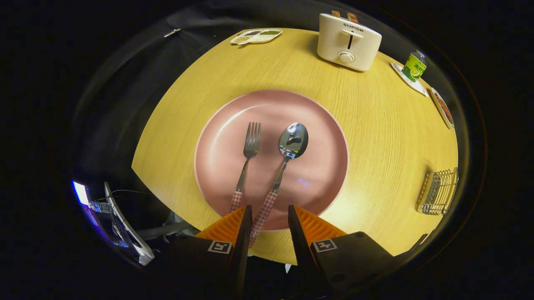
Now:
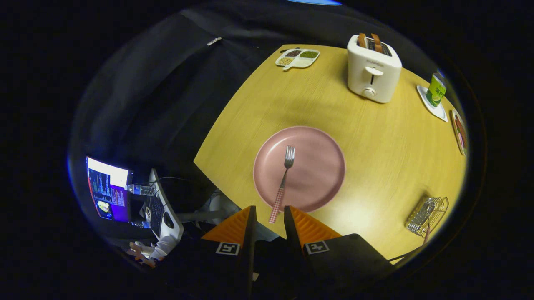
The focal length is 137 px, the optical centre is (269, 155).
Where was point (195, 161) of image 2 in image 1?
[132, 165]
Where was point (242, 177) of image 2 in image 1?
[183, 178]
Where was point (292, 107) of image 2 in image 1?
[247, 77]
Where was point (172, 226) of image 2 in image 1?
[139, 245]
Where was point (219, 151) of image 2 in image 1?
[155, 146]
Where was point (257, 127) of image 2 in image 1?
[200, 106]
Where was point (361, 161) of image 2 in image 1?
[354, 134]
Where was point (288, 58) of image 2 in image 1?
[246, 37]
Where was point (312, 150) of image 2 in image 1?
[281, 124]
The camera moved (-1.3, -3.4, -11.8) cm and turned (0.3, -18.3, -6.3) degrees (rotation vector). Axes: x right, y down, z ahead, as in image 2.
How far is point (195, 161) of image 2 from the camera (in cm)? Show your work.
Same point in image 1: (132, 165)
Lens distortion: too large to triangulate
Depth ≈ 49.3 cm
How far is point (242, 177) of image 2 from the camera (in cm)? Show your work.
Same point in image 1: (183, 178)
Lens distortion: too large to triangulate
Depth ≈ 37.4 cm
